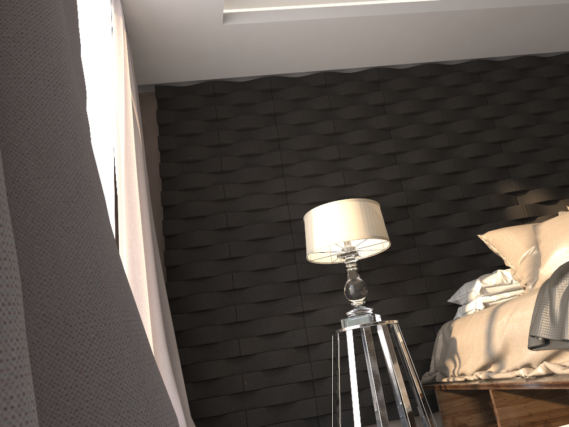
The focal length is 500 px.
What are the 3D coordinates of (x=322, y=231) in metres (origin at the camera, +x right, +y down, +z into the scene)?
(0.20, 0.09, 2.54)

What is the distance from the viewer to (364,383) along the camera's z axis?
292cm

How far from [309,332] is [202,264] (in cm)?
78

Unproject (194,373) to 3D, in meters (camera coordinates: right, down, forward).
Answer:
(-0.51, 0.92, 2.94)

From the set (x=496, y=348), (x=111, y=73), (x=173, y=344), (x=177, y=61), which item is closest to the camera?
(x=496, y=348)

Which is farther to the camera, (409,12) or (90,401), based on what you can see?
(409,12)

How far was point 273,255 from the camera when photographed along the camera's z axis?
10.4ft

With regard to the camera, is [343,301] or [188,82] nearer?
[343,301]

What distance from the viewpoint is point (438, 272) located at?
3.14 m

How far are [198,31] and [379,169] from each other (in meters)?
1.46

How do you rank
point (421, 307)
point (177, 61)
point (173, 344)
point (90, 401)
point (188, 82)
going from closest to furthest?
point (90, 401), point (173, 344), point (421, 307), point (177, 61), point (188, 82)

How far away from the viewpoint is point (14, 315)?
24cm

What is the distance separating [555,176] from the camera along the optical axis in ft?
11.0

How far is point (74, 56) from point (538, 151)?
3.53m

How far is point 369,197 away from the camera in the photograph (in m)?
3.33

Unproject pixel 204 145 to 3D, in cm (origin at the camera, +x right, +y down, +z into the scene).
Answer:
(-54, -46, 344)

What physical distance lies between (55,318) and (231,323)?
109 inches

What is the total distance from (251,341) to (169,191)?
3.61 feet

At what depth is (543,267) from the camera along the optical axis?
2.21m

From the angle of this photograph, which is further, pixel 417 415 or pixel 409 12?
pixel 409 12

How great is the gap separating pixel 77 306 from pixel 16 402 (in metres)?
0.15

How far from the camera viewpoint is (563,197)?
3321mm

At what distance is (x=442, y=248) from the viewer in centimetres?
321
